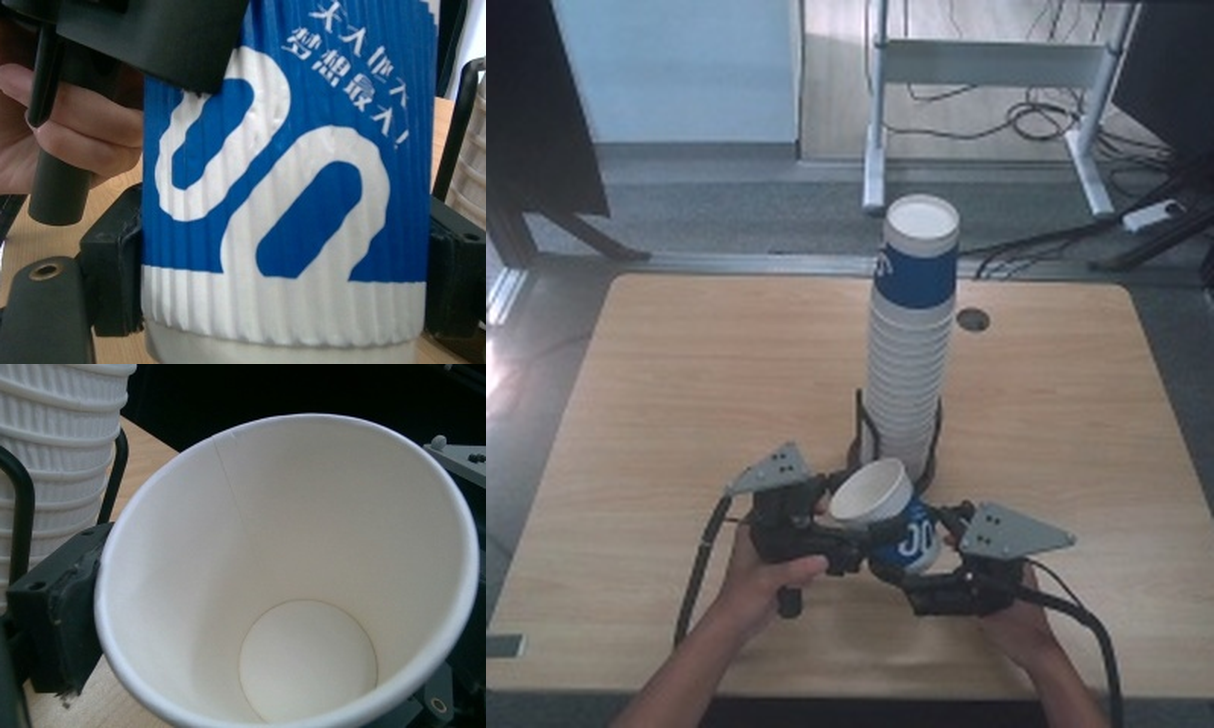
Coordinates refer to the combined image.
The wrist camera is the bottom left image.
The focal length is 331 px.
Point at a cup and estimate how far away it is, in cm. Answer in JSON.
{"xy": [293, 575], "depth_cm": 12.1}
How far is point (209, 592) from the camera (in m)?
0.11
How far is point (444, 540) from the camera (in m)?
0.07
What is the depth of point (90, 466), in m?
0.14
